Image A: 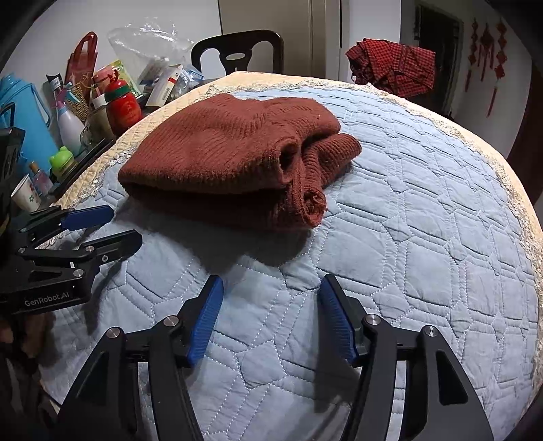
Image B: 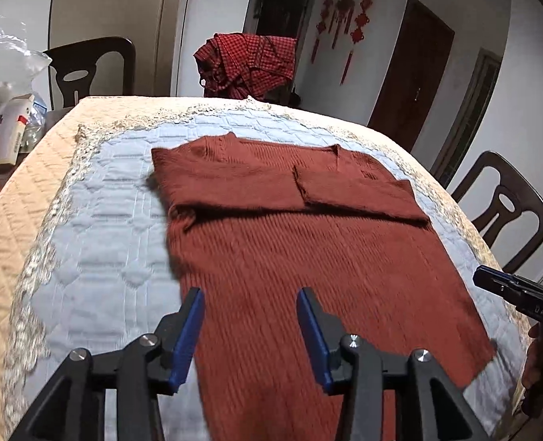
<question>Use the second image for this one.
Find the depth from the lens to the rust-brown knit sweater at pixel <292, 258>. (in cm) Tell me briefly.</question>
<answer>The depth is 21.0 cm.</answer>
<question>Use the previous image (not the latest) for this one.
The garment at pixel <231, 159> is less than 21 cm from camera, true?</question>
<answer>Yes</answer>
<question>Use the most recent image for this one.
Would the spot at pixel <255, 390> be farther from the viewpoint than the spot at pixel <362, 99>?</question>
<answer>No</answer>
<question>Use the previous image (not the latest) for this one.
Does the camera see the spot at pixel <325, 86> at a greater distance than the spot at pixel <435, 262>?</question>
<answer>Yes</answer>
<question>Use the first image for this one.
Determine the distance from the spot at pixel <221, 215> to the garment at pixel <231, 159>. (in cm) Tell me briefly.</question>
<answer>I'd say 3.9 cm.</answer>
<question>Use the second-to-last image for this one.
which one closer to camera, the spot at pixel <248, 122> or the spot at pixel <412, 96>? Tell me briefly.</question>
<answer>I'd say the spot at pixel <248, 122>.</answer>
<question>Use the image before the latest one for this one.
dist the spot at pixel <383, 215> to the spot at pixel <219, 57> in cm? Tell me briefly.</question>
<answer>approx 90.3 cm</answer>
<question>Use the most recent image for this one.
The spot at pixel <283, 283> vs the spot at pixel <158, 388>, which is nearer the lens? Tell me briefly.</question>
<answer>The spot at pixel <158, 388> is closer.</answer>
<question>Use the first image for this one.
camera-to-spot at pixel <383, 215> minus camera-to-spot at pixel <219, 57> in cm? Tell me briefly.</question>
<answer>Depth difference is -48.8 cm.</answer>
